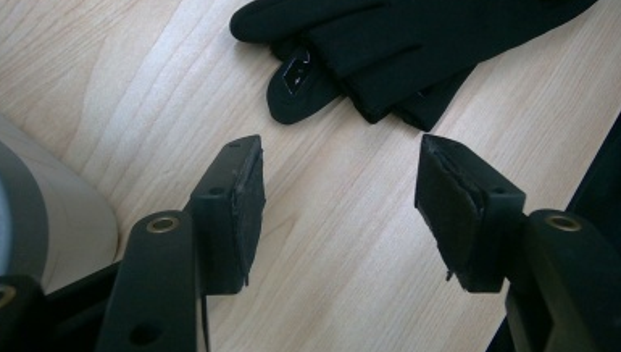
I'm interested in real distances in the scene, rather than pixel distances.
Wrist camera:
Q: I want to know how far point (575, 50) is from point (36, 225). Tell me briefly.
A: My estimate is 28.5 cm.
Q: I want to know how far point (315, 165) is from point (357, 304). Tell me briefly.
A: My estimate is 7.5 cm.
Q: I want to know how far point (602, 15) is from point (594, 142). Tell me briefly.
A: My estimate is 8.8 cm.
